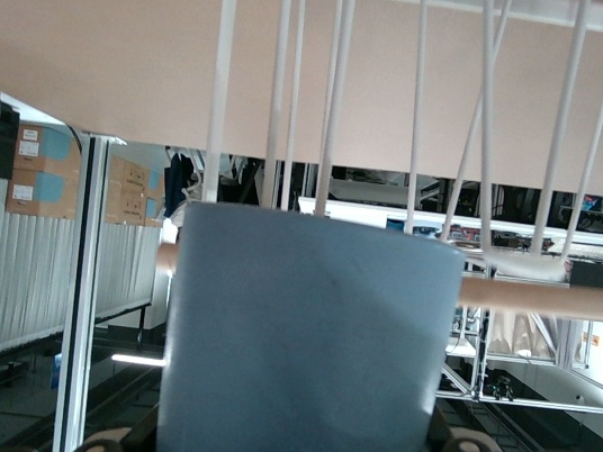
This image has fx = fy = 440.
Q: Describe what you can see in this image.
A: A large grey-blue panel fills the middle of the view, with white rods or cords, a tan horizontal bar and a beige surface around it, and cardboard boxes, metal framing and cluttered shelves in the background.
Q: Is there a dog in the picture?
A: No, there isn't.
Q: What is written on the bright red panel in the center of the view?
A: The panel in the center is grey-blue, not bright red, and no writing is visible on it.
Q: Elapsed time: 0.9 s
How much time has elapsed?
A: 0.9 s
Q: Estimate the camera's range to the point at column 534, row 60. Answer in centimetres. Return JSON.
A: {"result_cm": 33.2}
